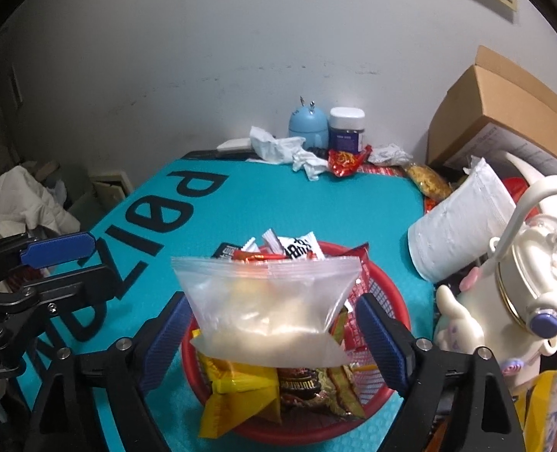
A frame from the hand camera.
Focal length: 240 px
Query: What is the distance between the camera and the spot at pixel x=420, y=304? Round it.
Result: 21 centimeters
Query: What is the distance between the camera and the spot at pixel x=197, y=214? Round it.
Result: 38 centimeters
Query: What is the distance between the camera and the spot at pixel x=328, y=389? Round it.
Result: 11 centimeters
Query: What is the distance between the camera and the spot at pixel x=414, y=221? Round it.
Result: 29 centimeters
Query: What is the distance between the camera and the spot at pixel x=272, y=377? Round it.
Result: 12 centimeters
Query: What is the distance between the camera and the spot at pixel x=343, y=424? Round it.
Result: 10 centimeters
